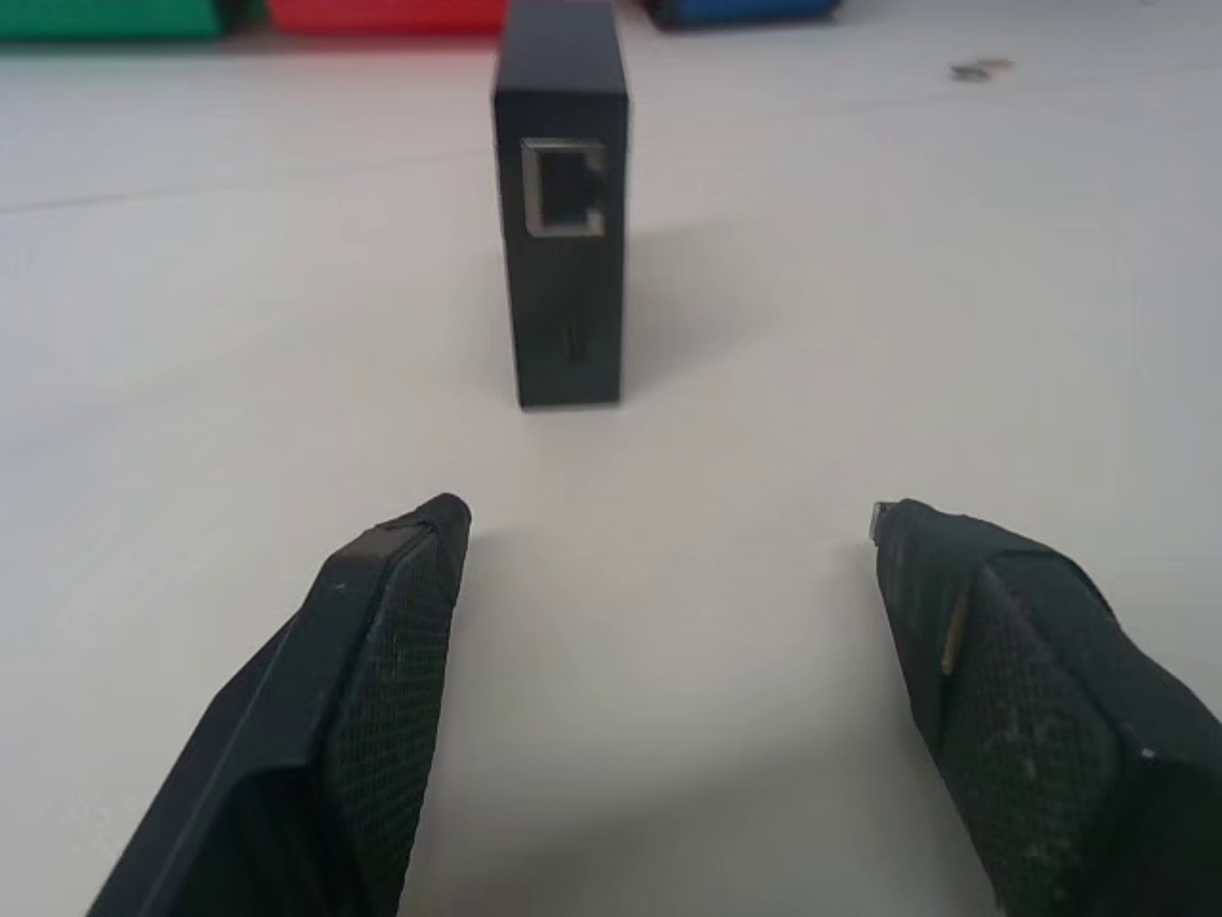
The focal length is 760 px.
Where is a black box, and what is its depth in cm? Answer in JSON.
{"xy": [562, 90], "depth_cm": 10.4}
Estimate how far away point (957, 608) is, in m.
0.077
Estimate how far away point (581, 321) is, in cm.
13.0
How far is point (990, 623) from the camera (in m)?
0.070
